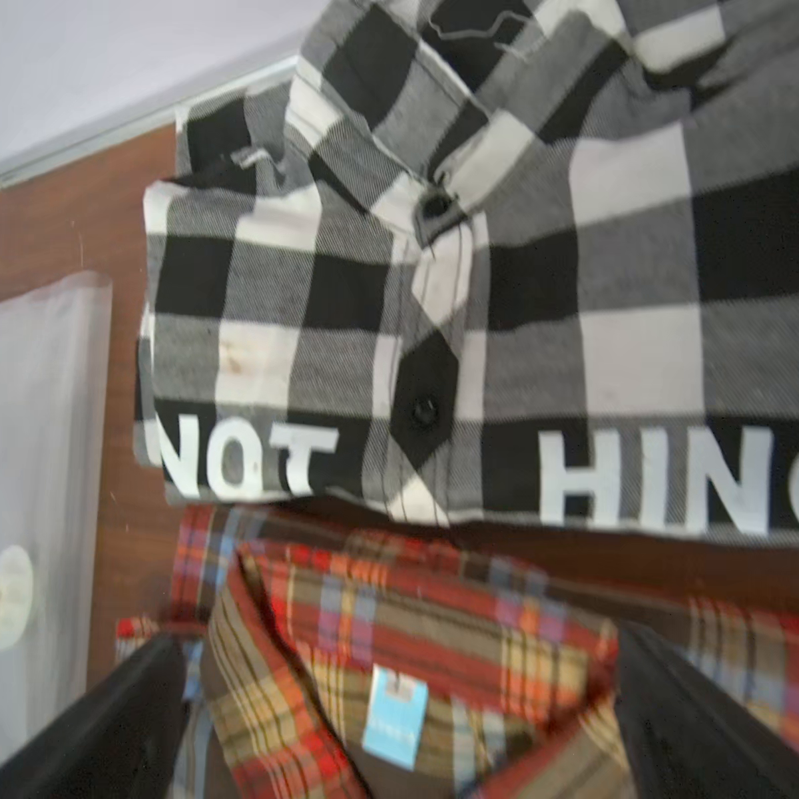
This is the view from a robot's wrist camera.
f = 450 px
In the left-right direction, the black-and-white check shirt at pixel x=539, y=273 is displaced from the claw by 0.070 metres right.
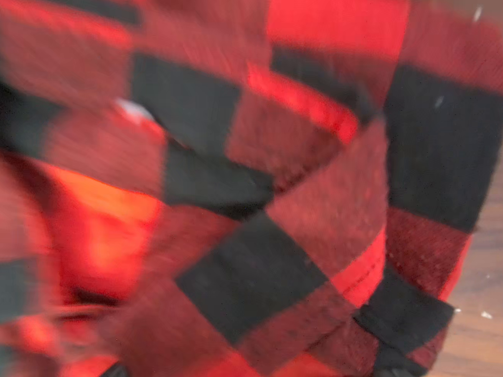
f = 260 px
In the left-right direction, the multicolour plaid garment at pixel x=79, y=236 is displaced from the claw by 0.060 metres left.
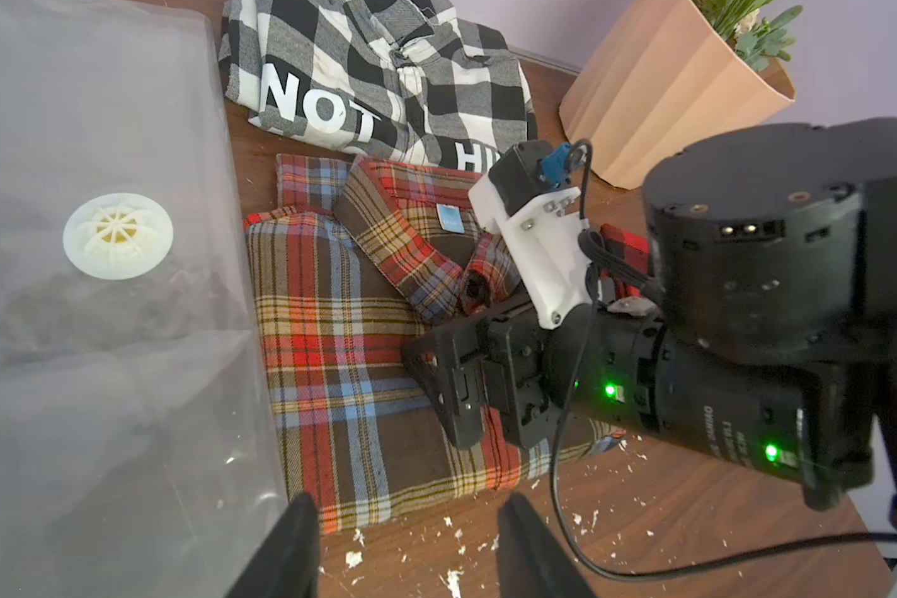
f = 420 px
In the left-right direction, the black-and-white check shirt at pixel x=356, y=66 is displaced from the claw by 0.040 metres left.
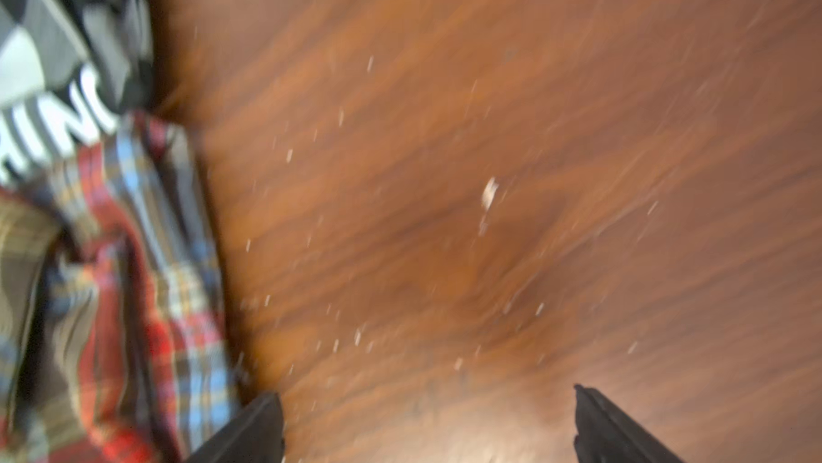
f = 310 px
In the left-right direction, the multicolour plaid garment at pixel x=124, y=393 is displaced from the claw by 0.142 metres left.
